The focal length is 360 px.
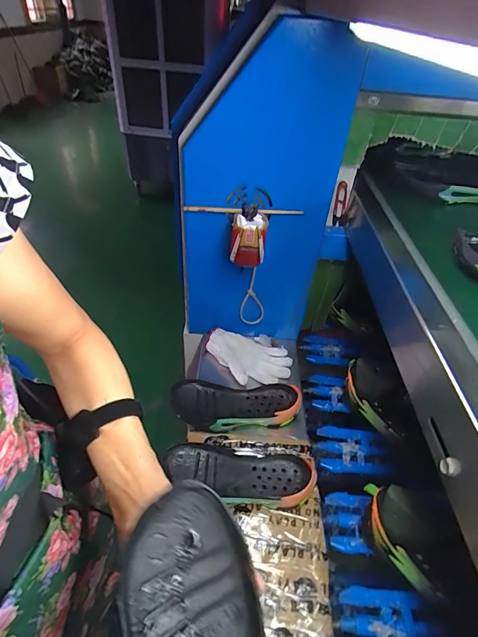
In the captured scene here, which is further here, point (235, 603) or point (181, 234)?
point (181, 234)

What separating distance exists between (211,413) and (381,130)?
2.032ft

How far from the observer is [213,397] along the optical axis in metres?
0.74

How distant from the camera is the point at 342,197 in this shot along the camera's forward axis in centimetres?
69.7

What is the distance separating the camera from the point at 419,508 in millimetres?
520

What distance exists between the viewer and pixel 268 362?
2.695 ft

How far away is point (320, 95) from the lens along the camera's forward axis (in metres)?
0.61

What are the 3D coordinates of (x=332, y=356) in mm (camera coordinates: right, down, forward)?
(238, 97, 912)

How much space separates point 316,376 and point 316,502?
302mm

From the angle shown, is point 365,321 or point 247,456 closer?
point 247,456

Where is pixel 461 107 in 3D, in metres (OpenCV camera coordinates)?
(0.356, -0.338, 0.575)

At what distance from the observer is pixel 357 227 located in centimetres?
71.3

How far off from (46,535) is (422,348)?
557mm

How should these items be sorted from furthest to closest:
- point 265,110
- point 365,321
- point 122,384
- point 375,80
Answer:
point 365,321 > point 265,110 > point 375,80 > point 122,384

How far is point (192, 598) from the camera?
26.7cm

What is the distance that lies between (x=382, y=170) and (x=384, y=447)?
555mm

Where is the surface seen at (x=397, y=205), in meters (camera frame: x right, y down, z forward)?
(0.310, -0.222, 0.704)

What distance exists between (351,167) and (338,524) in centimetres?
63.6

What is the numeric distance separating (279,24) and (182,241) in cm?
40.3

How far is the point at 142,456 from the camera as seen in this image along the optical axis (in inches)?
14.23

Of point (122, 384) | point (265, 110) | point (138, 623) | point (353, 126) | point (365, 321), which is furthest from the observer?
point (365, 321)

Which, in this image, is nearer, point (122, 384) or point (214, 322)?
point (122, 384)

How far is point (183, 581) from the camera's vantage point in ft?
0.88
